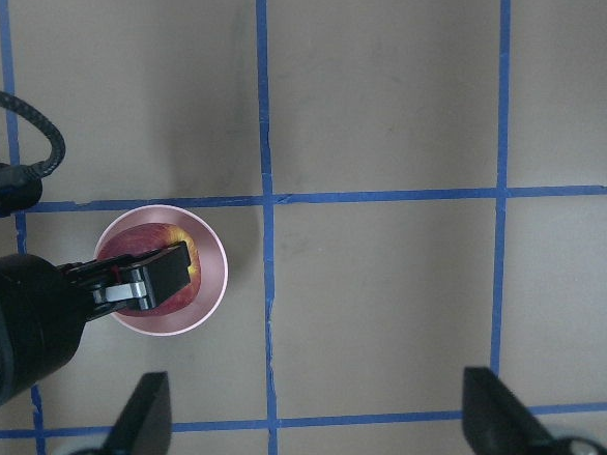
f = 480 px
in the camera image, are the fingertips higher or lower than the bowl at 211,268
Lower.
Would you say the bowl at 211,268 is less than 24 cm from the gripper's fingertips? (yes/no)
No.
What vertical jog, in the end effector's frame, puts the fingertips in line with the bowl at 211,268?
3.0 cm down.
